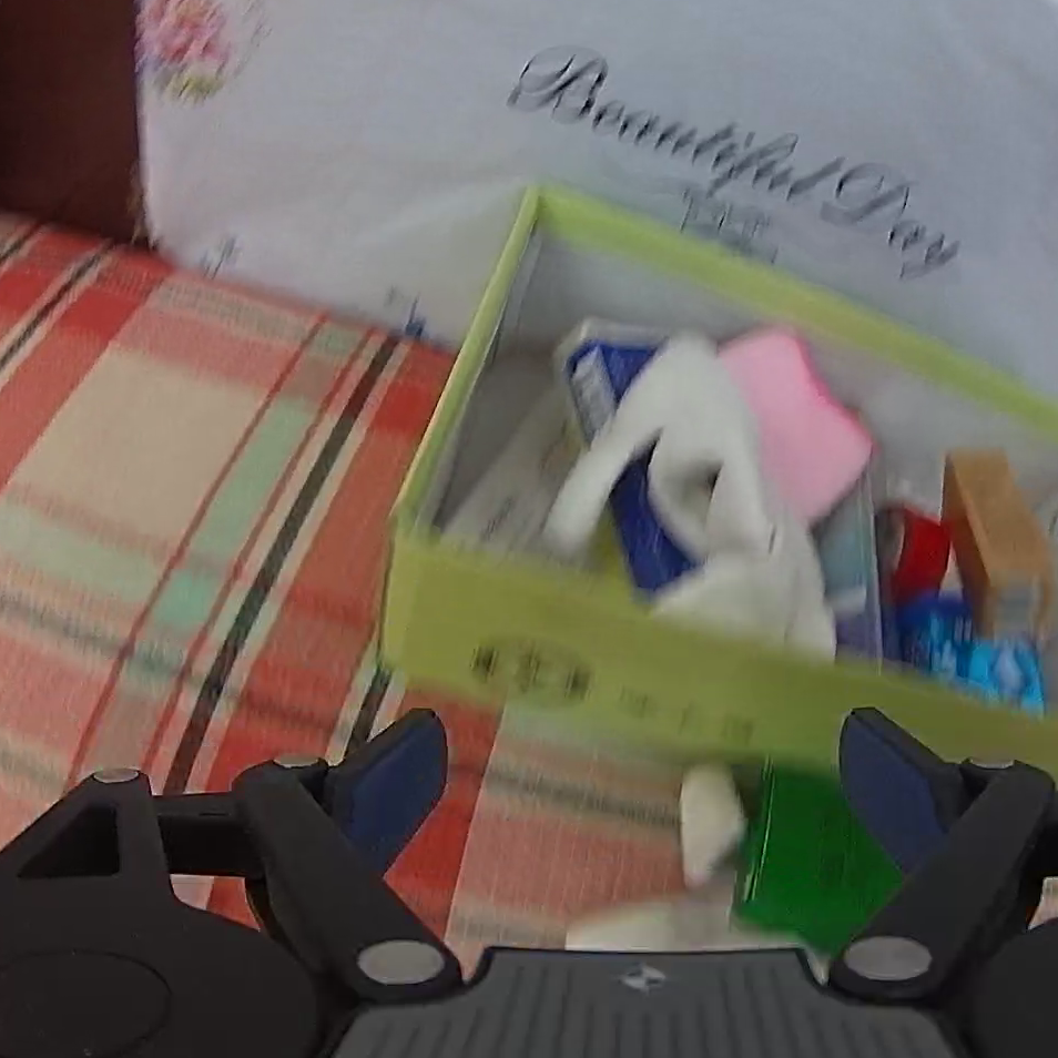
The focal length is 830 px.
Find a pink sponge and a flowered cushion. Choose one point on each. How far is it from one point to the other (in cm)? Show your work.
Pink sponge: at (799, 414), depth: about 29.2 cm
Flowered cushion: at (654, 48), depth: about 23.5 cm
Gap across the image: about 12.5 cm
Depth gap = 29.2 - 23.5 = 5.7 cm
Distance = sqrt(gap across the image^2 + depth gap^2) = sqrt(12.5^2 + 5.7^2) = 13.7 cm
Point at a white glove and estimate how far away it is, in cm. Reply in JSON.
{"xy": [710, 480], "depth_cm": 24.0}
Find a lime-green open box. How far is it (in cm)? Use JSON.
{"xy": [610, 663], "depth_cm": 22.2}
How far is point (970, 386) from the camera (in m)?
0.32
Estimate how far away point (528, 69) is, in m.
0.24
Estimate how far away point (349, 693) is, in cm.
24.5
